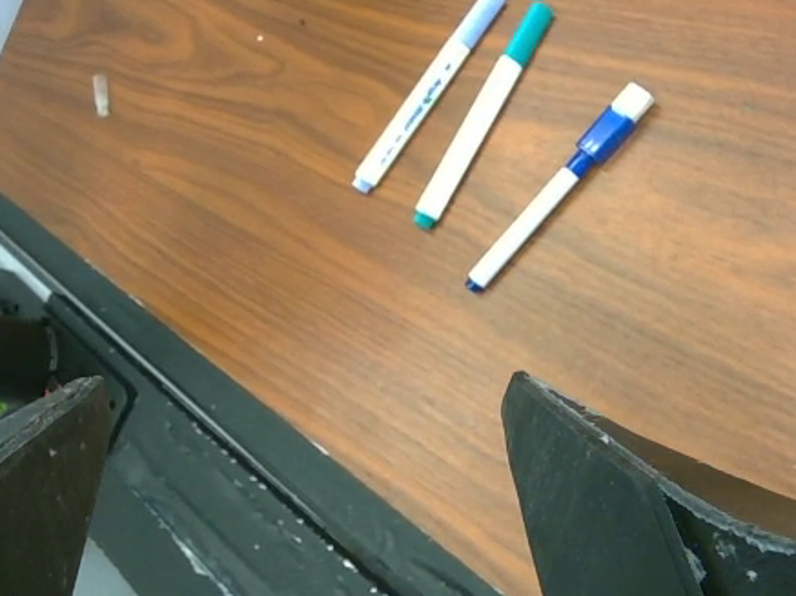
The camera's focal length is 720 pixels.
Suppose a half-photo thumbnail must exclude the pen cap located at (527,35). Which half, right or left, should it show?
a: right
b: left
b: left

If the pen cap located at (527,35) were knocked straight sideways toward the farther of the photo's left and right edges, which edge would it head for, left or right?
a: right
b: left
b: left

